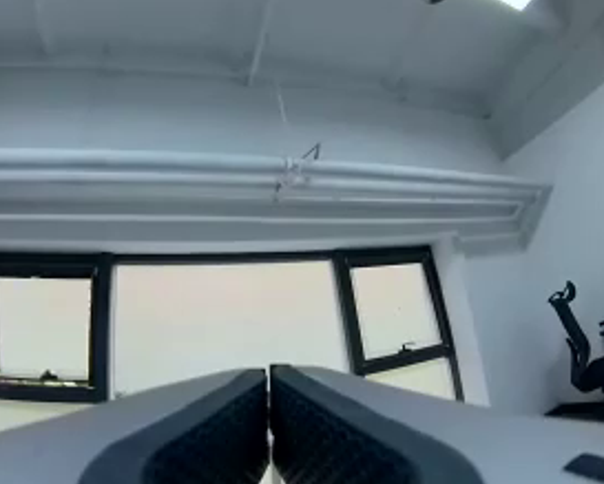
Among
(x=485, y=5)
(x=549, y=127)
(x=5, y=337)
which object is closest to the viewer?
(x=5, y=337)

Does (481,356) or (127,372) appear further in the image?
(481,356)

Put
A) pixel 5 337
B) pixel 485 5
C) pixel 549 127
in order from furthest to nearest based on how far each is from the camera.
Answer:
pixel 549 127
pixel 485 5
pixel 5 337

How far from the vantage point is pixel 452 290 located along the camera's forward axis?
267.0 cm

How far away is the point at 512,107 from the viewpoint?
3110 mm

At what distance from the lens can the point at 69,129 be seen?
5.748 ft

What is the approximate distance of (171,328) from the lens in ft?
6.739

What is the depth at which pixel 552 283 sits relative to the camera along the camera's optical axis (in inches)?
109.28

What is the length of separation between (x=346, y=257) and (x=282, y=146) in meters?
0.976

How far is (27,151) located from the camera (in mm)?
1246

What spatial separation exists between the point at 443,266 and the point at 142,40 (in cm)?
300.4

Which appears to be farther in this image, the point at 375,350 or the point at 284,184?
the point at 375,350

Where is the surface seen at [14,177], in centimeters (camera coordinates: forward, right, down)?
(135.2, -149.2, -30.7)

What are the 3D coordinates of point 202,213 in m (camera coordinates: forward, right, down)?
(2.040, -0.628, -0.178)

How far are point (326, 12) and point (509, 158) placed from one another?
240.6 centimetres

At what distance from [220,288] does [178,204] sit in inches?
26.00

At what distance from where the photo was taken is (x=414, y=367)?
255.2 centimetres

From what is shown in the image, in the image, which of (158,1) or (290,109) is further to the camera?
(290,109)

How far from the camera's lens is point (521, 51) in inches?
107.83

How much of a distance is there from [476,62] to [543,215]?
1.591 metres

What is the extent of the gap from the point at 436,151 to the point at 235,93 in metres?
1.821

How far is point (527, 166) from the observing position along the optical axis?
299.7 cm

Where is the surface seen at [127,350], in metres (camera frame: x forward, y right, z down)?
(1.906, -1.082, 0.707)
